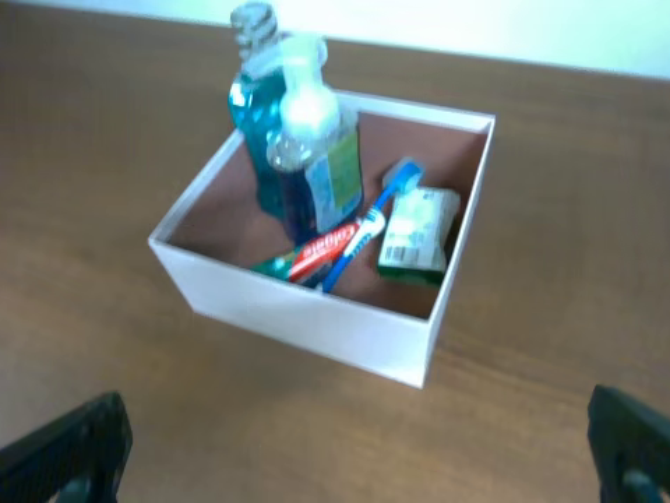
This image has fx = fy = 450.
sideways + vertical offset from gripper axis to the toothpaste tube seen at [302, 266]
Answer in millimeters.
The in-plane displacement from the gripper axis to the toothpaste tube seen at [302, 266] amounts to 38 mm left and 96 mm down.

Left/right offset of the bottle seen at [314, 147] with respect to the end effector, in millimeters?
Just about 25 mm left.

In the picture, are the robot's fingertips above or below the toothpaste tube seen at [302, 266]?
The robot's fingertips appear below the toothpaste tube seen at [302, 266] in the picture.

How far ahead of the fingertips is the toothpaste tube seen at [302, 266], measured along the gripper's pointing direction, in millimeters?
The toothpaste tube seen at [302, 266] is 263 mm ahead.

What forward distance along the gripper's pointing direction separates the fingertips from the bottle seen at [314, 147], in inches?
10.1 in from the fingertips.

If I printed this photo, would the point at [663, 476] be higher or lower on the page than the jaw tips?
The point at [663, 476] is lower in the photo.

